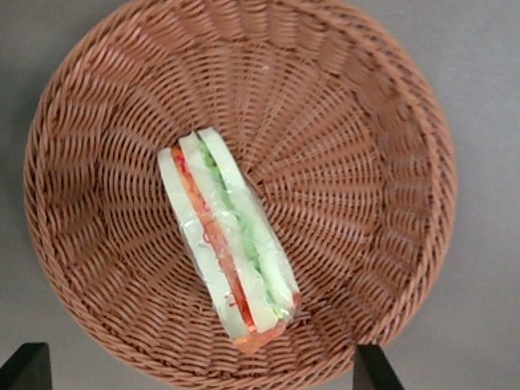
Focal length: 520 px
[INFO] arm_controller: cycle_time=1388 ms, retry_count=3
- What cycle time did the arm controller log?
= The arm controller logged a cycle time of 1388 ms.
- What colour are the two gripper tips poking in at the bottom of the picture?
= Black
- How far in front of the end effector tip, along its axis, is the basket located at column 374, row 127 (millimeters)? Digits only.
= 221
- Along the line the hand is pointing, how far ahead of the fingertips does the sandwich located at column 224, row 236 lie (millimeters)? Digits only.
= 155
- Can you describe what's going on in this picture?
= A wrapped sandwich with red and green fillings lies in a round, reddish-brown wicker basket. The basket sits on a plain grey surface, and two dark gripper tips show at the bottom edge of the view.
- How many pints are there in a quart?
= Two pints
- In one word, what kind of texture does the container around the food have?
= Woven
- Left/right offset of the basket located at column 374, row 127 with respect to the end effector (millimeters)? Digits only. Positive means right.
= 107
